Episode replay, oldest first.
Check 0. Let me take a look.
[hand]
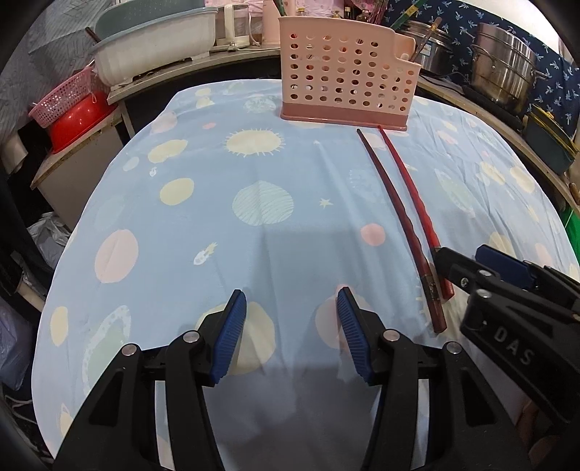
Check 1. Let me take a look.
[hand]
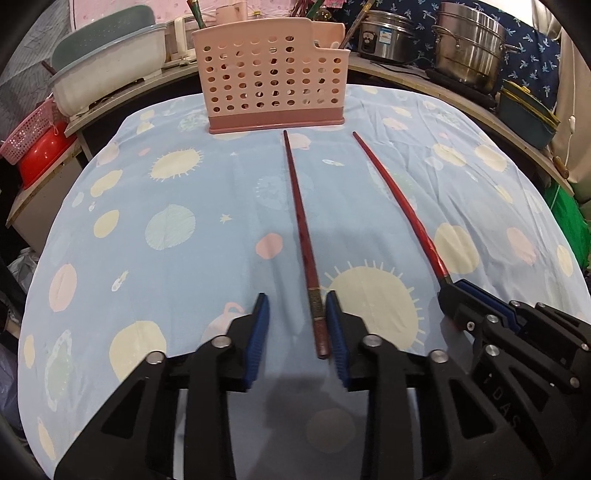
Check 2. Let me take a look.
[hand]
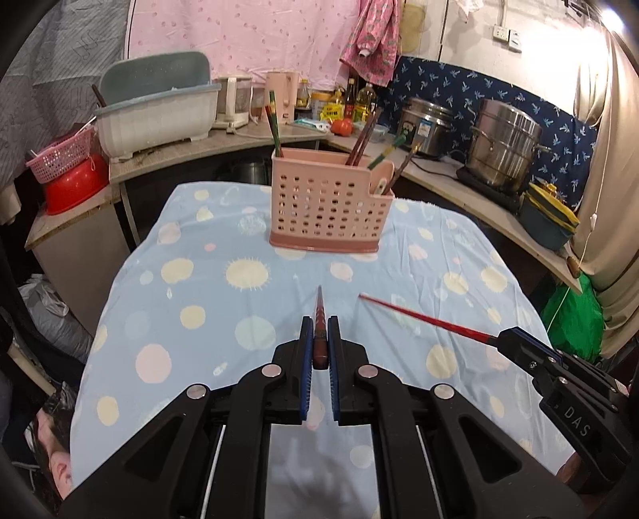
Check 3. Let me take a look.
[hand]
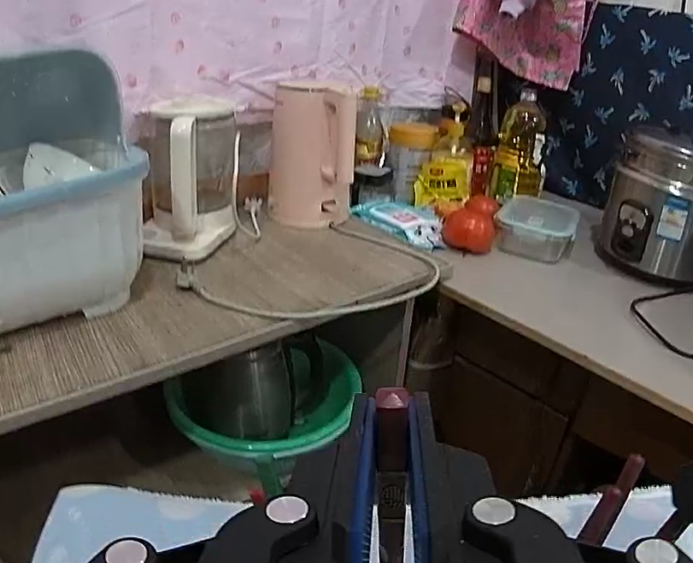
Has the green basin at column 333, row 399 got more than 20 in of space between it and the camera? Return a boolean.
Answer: true
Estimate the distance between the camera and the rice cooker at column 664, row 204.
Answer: 30.6 in, roughly.
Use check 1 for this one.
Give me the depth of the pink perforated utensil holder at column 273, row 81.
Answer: Estimated at 8.8 in.
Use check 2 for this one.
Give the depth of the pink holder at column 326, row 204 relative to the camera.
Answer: Around 13.9 in.
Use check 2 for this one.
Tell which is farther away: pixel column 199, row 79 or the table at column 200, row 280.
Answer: My answer is pixel column 199, row 79.
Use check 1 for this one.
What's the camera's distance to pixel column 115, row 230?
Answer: 6.3 in, roughly.
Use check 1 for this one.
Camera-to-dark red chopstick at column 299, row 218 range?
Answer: It's about 6.6 in away.
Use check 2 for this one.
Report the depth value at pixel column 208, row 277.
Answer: I'd estimate 12.7 in.
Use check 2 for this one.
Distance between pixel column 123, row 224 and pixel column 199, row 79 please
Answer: I get 22.0 in.
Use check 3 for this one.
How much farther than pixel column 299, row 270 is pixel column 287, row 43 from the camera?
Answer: Estimated 5.4 in.
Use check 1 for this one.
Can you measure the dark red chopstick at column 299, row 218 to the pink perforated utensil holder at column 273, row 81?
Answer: My estimate is 7.3 in.
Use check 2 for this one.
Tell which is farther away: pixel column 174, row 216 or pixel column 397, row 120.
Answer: Pixel column 397, row 120.
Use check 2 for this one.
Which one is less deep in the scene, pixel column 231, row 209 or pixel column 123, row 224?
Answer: Closer: pixel column 231, row 209
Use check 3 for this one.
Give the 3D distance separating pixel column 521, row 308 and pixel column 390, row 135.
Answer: Around 19.5 in.
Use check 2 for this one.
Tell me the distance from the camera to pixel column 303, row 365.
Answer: I'd say 3.3 in.
